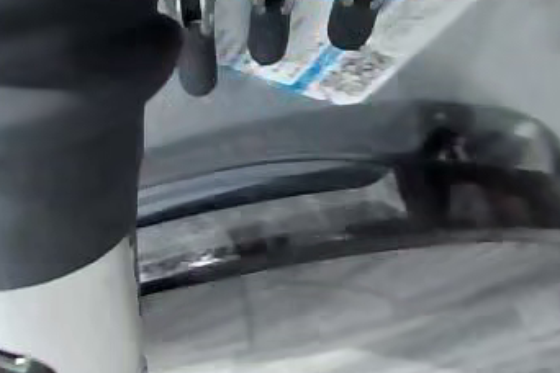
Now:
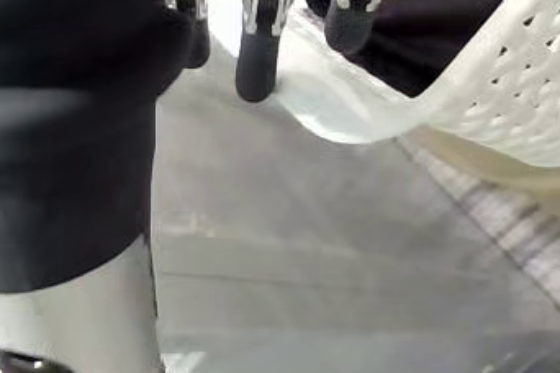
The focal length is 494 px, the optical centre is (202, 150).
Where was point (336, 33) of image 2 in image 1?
on the gripper
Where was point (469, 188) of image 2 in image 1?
out of view
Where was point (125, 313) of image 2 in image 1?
on the gripper
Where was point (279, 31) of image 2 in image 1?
moved
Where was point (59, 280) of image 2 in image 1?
on the gripper
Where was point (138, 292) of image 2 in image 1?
on the gripper
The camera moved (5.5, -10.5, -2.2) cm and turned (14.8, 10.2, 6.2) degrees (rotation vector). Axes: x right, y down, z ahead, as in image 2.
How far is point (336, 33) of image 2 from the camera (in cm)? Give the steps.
Match in image 1: it moves with the camera, so can't triangulate
Depth by eye ≈ 16.8 cm
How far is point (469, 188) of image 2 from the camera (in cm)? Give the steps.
Match in image 1: out of view, so can't triangulate
Depth by eye ≈ 65.7 cm
